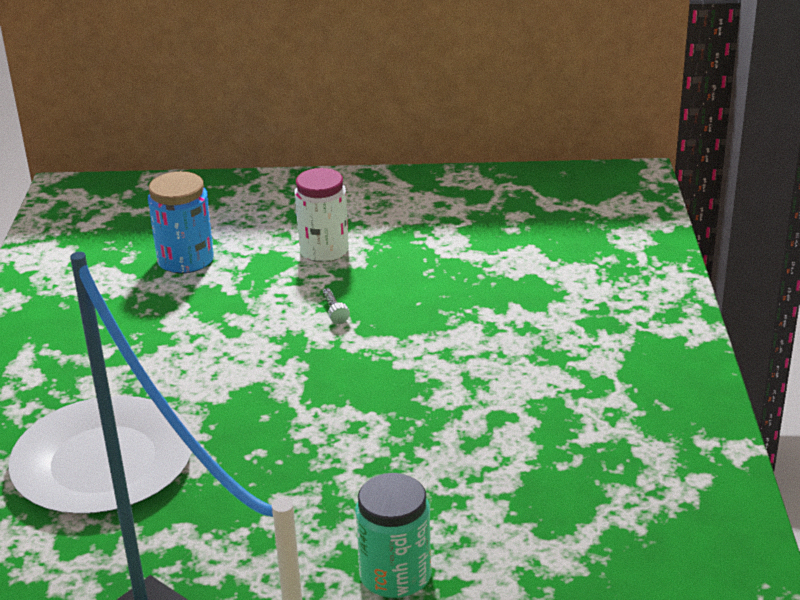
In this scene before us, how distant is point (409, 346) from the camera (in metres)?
1.89

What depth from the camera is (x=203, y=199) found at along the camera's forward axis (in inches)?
79.61

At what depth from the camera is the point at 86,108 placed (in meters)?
2.28

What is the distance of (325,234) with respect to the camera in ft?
6.71

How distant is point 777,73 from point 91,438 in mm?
1296

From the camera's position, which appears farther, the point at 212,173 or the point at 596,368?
the point at 212,173

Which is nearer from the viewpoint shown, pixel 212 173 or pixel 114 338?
pixel 114 338

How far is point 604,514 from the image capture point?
160.1 cm

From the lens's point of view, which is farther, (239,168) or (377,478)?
(239,168)

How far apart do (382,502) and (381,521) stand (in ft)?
0.07

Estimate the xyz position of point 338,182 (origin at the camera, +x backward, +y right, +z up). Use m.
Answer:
(-2.024, -0.089, 0.170)

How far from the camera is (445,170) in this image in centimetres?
230.9

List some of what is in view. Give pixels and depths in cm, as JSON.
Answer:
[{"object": "jar", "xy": [180, 222], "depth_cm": 201.1}]

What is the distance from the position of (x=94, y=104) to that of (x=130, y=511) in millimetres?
1051

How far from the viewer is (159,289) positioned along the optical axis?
2030 mm

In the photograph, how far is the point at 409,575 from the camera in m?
1.48

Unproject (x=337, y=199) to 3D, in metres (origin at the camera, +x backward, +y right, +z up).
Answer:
(-2.025, -0.091, 0.146)

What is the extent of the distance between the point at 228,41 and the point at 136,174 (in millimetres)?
286
